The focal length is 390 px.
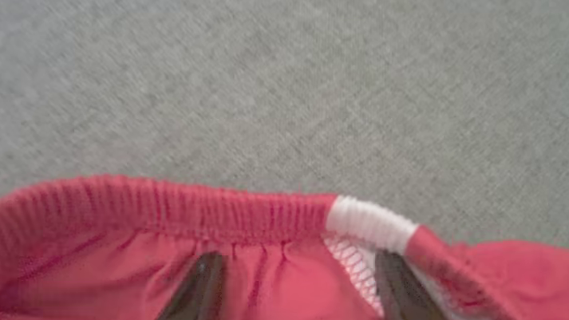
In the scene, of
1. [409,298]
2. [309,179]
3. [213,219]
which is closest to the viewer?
[409,298]

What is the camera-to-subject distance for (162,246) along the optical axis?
10.0 centimetres

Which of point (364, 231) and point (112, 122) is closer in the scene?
point (364, 231)

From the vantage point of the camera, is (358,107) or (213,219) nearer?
(213,219)

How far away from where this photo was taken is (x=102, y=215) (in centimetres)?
9.7

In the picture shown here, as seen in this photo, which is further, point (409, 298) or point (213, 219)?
point (213, 219)

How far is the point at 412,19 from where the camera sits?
15.3cm

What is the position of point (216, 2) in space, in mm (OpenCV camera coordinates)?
(-23, -53, 145)

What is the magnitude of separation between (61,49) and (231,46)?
0.054 metres

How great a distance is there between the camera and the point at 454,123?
13.7 centimetres

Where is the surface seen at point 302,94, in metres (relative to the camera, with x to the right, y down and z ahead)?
(0.006, -0.021, 0.134)

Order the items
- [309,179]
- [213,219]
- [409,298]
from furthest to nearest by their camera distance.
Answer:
[309,179] > [213,219] > [409,298]

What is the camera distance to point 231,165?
0.120 meters

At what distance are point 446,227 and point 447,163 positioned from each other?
2.3 centimetres

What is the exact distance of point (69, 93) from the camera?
12.5 centimetres

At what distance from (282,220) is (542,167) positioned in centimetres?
10.0

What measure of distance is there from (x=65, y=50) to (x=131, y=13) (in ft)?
0.080

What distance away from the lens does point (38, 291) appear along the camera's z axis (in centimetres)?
9.4

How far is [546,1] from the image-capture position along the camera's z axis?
170mm

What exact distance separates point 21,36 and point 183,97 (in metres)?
0.057

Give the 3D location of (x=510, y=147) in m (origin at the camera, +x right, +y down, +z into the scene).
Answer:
(0.080, -0.005, 0.137)

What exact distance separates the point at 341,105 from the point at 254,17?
44 millimetres

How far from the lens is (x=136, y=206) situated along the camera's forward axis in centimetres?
9.8
